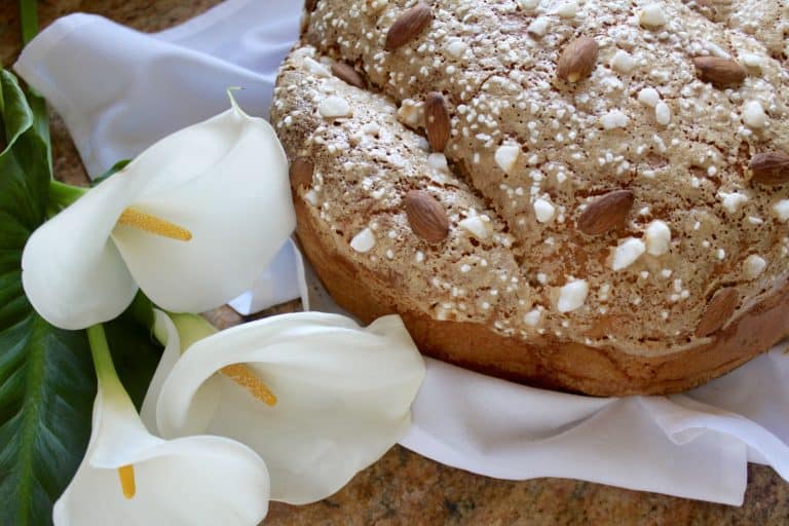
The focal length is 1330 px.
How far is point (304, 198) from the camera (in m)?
0.497
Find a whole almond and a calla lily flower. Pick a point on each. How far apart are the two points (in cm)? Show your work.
Whole almond: pixel (436, 121), depth ≈ 48.6 cm
Calla lily flower: pixel (295, 395), depth ≈ 49.8 cm
Offset in the image plane ≈ 11.4 cm
Depth offset = 49.8 - 48.6 = 1.2 cm
Straight-line distance = √(offset in the image plane² + depth offset²) = √(11.4² + 1.2²) = 11.5 cm
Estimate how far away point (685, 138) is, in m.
0.470
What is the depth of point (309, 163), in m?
0.494
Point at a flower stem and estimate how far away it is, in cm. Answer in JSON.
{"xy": [103, 359], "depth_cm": 48.7}
